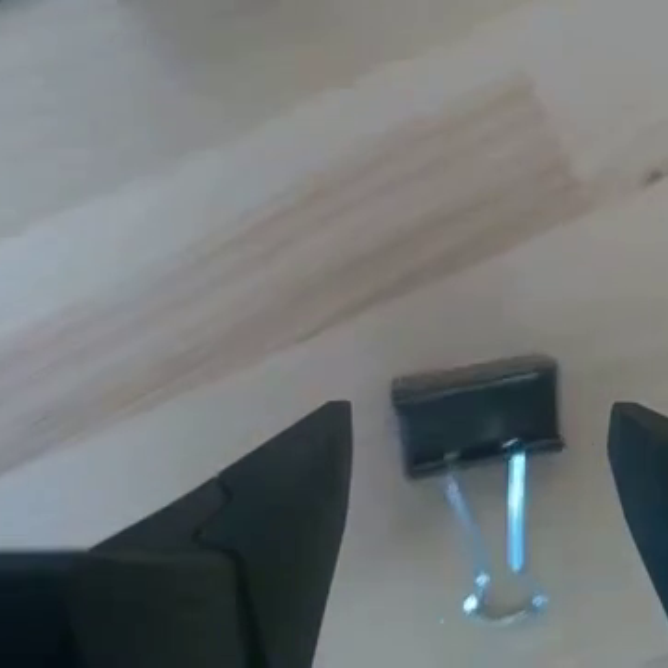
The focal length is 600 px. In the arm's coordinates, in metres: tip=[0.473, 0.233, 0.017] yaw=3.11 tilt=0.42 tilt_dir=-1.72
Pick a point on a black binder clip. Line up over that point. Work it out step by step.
Black binder clip: at (477, 411)
Where the gripper would land: (462, 427)
Error right in the picture: about 0.003 m
Error up in the picture: about 0.003 m
Picture right, in the arm's axes = (cos(yaw), sin(yaw)) = (cos(3.11), sin(3.11)) = (-1.000, 0.032)
Picture up, in the arm's axes = (-sin(yaw), cos(yaw)) = (-0.032, -1.000)
Move = error right * picture right + error up * picture up = 0.003 * (-1.000, 0.032) + 0.003 * (-0.032, -1.000) = (-0.003, -0.003) m
Target = tip + move = (0.473, 0.233) + (-0.003, -0.003) = (0.470, 0.230) m
Distance to move = sqrt((-0.003)^2 + (-0.003)^2) = 0.004 m
Lined up to begin with (within 0.02 m)? 0.004 < 0.02, so yes
